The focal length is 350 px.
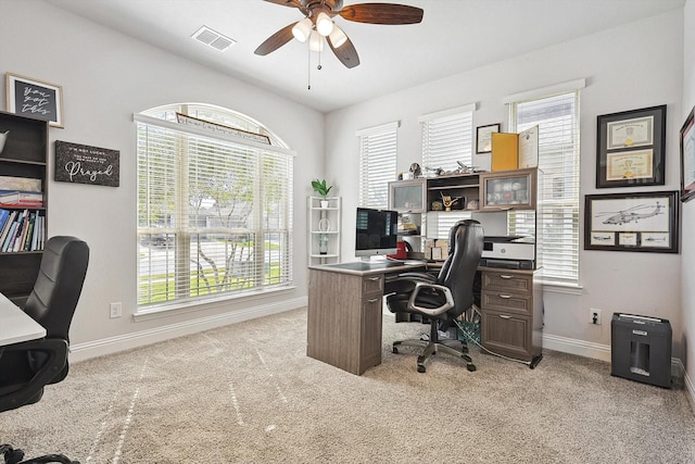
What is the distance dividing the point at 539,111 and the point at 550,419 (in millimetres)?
2762

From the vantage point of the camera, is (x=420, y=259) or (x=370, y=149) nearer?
(x=420, y=259)

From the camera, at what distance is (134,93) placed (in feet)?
10.6

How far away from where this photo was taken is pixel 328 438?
1864 millimetres

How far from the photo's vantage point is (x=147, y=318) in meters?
3.36

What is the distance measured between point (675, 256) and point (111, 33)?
509 centimetres

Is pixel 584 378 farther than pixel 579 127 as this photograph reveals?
No

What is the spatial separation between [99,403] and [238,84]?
11.2ft

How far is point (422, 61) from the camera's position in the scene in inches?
143

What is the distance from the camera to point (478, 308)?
3.34m

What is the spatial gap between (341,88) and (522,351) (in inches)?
138

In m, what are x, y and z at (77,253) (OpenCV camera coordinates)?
(-1.09, 0.09, 1.40)

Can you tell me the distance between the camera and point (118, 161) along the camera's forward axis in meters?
3.14

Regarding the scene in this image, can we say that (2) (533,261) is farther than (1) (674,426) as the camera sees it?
Yes

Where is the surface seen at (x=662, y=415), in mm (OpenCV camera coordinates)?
(1917, 1115, 2115)

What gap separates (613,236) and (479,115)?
68.5 inches

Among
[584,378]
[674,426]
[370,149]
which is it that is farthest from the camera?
[370,149]

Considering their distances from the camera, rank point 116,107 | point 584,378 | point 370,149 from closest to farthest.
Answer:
1. point 584,378
2. point 116,107
3. point 370,149

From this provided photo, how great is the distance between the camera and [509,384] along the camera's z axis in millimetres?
2529

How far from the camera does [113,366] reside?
9.12 feet

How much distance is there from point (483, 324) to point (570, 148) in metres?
1.83

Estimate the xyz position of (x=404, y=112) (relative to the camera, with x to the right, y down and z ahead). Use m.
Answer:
(0.72, -1.51, 4.41)

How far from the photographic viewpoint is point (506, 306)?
3.02 metres
